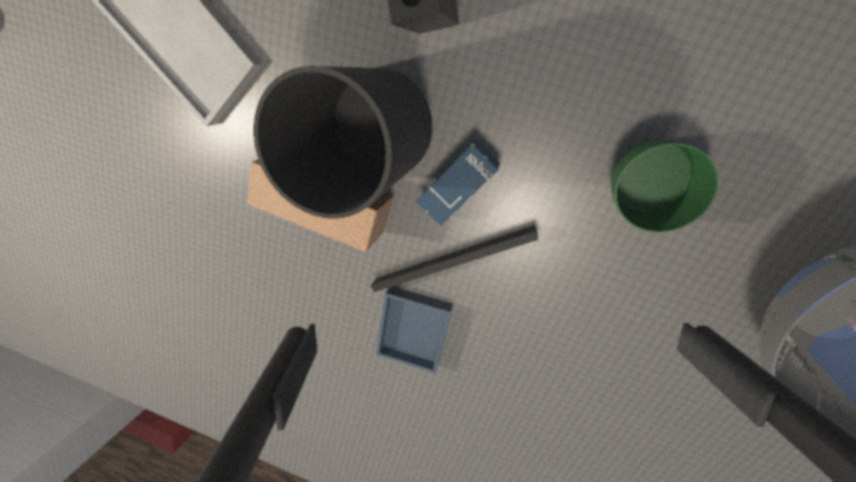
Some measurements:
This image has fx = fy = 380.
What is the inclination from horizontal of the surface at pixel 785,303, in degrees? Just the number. 74
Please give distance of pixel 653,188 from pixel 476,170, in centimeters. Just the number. 14.4
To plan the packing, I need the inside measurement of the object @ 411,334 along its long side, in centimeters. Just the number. 7.8
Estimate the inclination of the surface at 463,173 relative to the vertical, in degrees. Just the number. 90
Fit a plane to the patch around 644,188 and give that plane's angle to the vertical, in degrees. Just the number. 90
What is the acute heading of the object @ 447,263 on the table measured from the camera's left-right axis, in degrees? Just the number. 26
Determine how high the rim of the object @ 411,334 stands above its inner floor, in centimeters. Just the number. 1.3
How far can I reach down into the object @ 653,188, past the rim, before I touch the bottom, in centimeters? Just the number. 3.6
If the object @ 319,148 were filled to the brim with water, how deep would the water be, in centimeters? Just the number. 11.4
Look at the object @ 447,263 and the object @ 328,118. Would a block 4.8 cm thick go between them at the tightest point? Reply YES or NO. YES
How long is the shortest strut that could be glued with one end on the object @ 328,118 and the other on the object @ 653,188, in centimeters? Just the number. 15.0
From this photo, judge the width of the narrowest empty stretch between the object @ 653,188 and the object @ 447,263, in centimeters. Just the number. 6.6
